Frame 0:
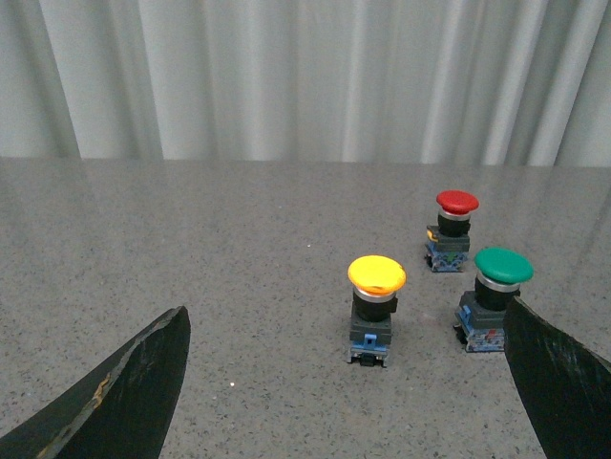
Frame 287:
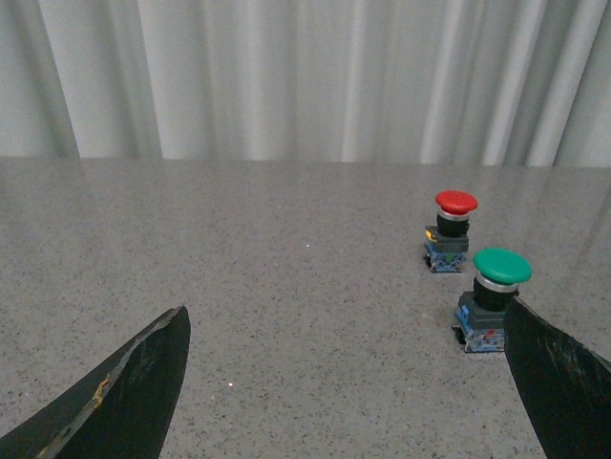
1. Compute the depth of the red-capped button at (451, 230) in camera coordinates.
0.367 meters
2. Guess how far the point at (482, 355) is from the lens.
0.292 meters
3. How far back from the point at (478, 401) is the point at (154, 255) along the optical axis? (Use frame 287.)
0.149 meters
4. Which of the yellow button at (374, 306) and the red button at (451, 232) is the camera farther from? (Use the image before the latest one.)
the red button
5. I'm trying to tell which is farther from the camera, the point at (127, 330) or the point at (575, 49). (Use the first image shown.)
the point at (575, 49)
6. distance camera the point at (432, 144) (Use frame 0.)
0.658 meters
